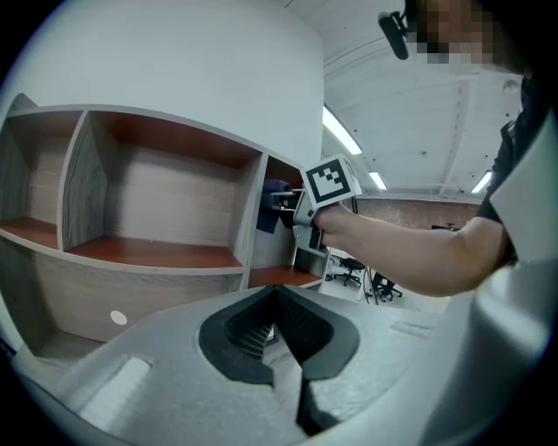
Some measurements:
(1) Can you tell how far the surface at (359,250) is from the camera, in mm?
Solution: 191 mm.
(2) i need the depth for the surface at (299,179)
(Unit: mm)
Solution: 333 mm.
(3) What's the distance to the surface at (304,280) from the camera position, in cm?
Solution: 34.4 cm.
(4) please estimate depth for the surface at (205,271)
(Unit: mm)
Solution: 178 mm.
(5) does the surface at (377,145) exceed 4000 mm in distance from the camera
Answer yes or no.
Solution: No.
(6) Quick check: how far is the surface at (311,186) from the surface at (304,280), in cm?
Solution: 26.7 cm.
